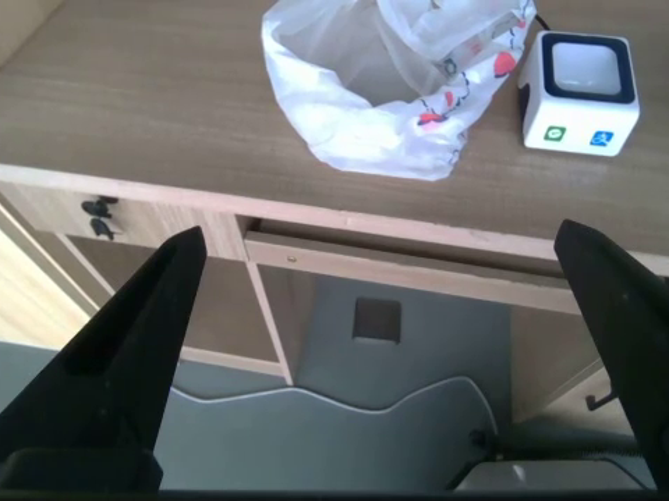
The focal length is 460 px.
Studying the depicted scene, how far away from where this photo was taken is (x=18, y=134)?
1.617 ft

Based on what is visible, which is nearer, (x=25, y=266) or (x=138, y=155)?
(x=138, y=155)

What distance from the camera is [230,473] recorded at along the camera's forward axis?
0.96m

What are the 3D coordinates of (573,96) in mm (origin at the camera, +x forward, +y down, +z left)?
(440, -146, -228)

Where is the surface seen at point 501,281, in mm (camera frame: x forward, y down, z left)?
(509, 35, -185)

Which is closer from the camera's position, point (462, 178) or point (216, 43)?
point (462, 178)

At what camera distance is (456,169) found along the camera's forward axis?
465 mm

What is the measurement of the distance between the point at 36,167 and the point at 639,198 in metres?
0.59

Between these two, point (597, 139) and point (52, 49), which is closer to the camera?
point (597, 139)

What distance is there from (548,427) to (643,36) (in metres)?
0.78

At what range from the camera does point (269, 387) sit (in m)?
1.06

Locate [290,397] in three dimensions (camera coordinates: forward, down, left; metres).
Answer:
(1.049, 0.337, 0.098)

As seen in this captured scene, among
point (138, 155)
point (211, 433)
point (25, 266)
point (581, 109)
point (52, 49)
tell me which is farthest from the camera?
point (211, 433)

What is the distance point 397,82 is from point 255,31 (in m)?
0.21

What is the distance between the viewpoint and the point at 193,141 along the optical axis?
0.48 metres

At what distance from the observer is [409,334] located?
3.718ft

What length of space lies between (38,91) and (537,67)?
548mm

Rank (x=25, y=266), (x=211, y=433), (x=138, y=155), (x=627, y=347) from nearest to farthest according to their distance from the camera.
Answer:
(x=627, y=347) < (x=138, y=155) < (x=25, y=266) < (x=211, y=433)

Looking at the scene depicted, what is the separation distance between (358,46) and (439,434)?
80.8 centimetres

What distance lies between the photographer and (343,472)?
37.61 inches

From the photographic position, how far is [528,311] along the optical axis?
1028 millimetres

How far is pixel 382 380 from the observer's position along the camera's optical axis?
1.07m

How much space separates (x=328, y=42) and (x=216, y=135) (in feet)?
0.56
